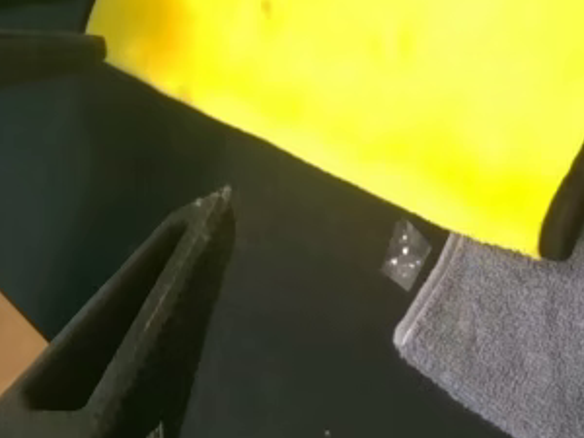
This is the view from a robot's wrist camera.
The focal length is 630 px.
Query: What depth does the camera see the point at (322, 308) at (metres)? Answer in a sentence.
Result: The camera is separated from the point at (322, 308) by 0.300 m.
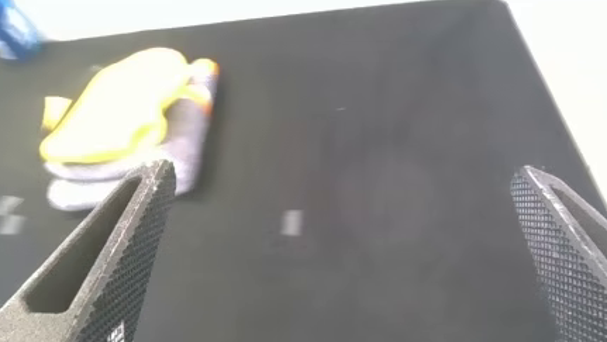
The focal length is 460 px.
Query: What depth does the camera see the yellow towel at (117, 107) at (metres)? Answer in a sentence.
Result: The camera is separated from the yellow towel at (117, 107) by 0.486 m.
